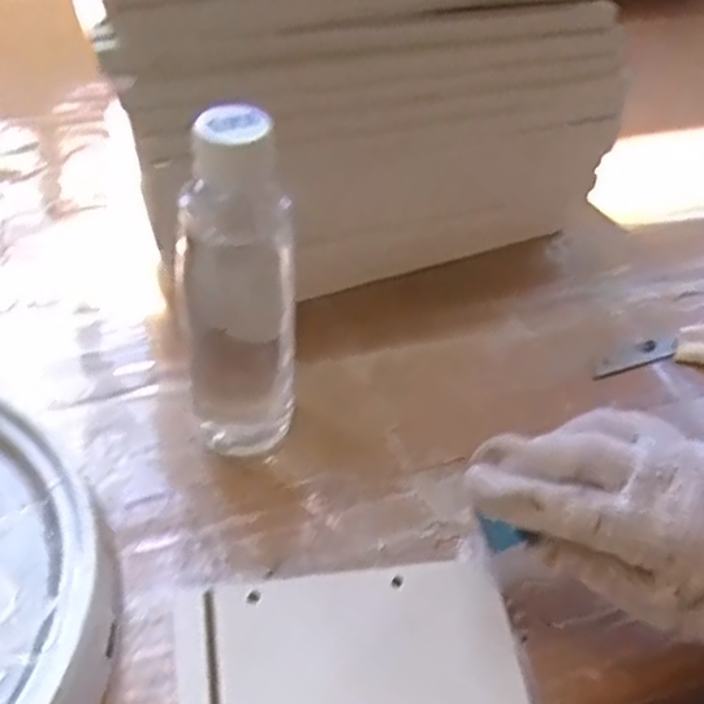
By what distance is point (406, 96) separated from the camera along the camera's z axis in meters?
0.514

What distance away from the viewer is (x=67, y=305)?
1.837ft

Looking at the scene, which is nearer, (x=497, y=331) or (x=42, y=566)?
(x=42, y=566)

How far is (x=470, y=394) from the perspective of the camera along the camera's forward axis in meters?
0.500

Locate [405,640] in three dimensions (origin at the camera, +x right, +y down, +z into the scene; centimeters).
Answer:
(2.4, 12.9, 37.7)

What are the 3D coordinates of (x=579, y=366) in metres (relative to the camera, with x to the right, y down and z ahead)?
(0.144, 0.009, 0.535)

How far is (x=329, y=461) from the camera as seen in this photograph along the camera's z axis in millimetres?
464

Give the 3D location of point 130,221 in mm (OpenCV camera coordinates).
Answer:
(-154, -90, 598)

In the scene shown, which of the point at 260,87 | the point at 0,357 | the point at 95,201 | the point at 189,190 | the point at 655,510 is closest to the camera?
the point at 655,510

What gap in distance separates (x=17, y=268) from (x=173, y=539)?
0.269m

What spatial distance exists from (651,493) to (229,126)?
22.4cm

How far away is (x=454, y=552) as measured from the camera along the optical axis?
1.376 feet

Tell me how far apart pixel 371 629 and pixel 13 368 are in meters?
0.285

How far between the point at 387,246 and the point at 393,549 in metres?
0.228

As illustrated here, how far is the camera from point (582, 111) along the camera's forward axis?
0.538 m

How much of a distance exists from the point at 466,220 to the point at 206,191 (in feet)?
0.859

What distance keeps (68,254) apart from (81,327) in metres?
0.077

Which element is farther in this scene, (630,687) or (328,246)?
(328,246)

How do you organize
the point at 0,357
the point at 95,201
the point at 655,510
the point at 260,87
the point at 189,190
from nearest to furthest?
the point at 655,510, the point at 189,190, the point at 260,87, the point at 0,357, the point at 95,201

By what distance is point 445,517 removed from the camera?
435mm

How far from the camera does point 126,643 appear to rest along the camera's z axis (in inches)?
14.68

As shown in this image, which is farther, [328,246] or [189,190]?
[328,246]

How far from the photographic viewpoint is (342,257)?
0.565m
